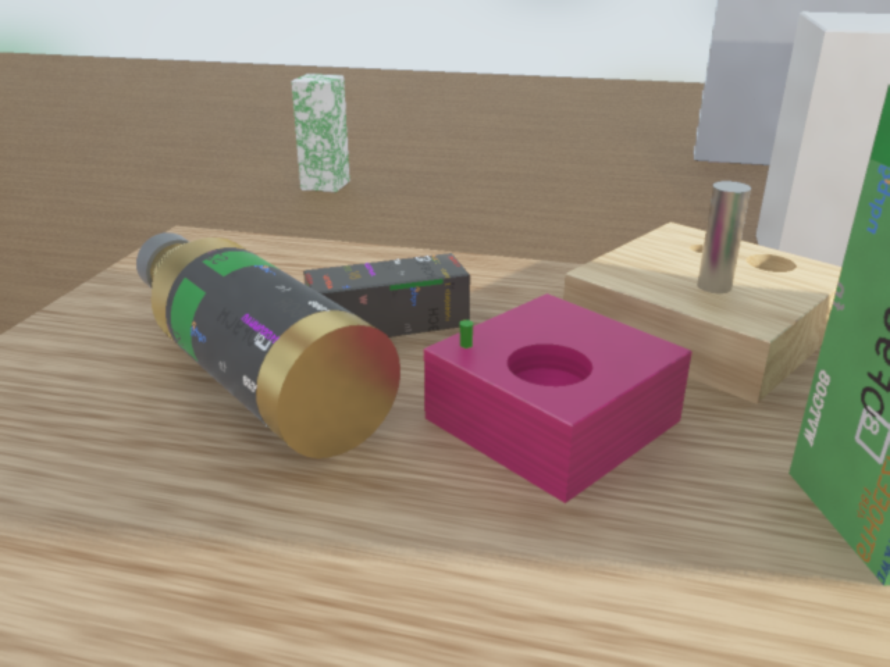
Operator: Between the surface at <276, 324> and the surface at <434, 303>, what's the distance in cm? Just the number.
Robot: 11.1
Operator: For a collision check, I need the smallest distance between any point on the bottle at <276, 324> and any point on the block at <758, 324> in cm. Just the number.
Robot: 11.2
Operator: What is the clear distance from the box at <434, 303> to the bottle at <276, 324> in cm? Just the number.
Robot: 0.8
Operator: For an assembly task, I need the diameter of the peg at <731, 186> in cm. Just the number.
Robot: 1.5
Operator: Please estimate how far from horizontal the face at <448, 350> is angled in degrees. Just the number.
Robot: 1
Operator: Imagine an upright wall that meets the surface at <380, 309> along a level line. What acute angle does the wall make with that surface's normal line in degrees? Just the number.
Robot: 90
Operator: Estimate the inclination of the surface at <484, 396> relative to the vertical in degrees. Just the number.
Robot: 0
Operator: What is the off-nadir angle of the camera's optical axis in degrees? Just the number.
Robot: 62
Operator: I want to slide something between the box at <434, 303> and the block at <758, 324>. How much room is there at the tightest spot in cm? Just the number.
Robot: 4.5
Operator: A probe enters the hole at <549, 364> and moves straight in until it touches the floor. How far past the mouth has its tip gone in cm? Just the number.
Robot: 1.1
